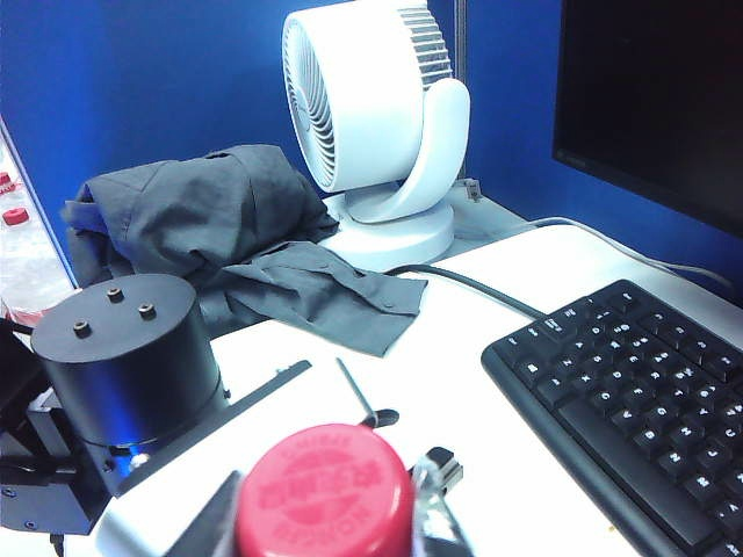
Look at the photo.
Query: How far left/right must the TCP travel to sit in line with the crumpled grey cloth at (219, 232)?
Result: left 15.1 cm
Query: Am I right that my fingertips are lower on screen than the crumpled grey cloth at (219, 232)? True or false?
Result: true
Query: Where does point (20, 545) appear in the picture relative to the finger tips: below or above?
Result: below
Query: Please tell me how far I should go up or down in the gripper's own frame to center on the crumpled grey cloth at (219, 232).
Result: down 14.6 cm
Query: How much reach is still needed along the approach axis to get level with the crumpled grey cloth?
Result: 38.7 cm
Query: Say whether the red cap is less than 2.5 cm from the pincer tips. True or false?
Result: true
